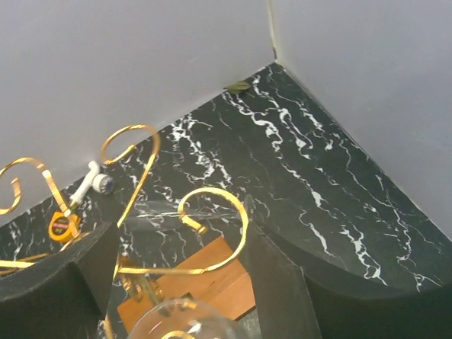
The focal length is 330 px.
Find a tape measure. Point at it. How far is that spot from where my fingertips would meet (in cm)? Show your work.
Where the fingertips would meet: pixel (181, 228), depth ≈ 14.9 cm
Tape measure: pixel (60, 234), depth ≈ 64.8 cm
Ahead = object depth - fingertip depth = 64.8 - 14.9 = 49.9 cm
Right of the fingertips ≈ -24.4 cm
Down from the fingertips ≈ 7.5 cm
Straight-line distance = sqrt(ahead^2 + right^2 + down^2) = sqrt(49.9^2 + (-24.4)^2 + 7.5^2) = 56.1 cm
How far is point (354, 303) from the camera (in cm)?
5.6
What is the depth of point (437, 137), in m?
0.394
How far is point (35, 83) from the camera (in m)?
0.523
